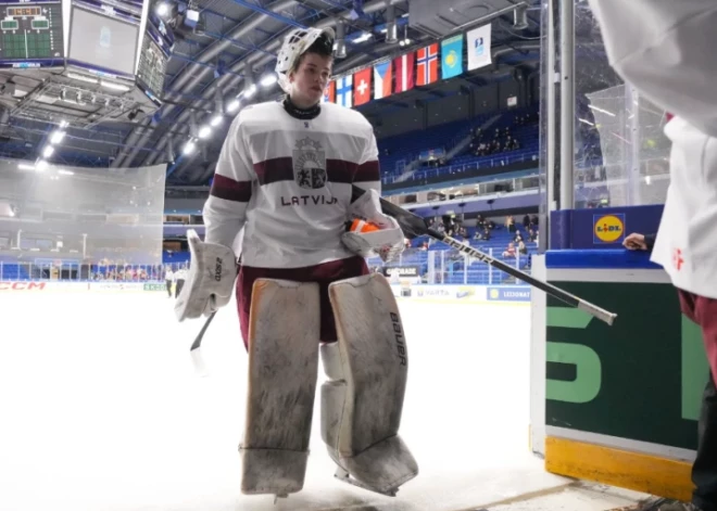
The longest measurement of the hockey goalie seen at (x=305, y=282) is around 6ft.
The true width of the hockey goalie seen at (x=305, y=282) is 3ft.
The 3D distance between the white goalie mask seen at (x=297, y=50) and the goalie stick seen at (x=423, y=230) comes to 3ft.
